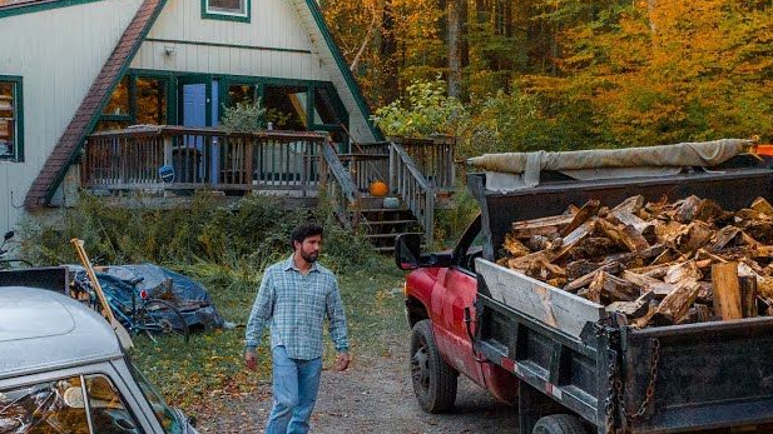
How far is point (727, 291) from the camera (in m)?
5.246
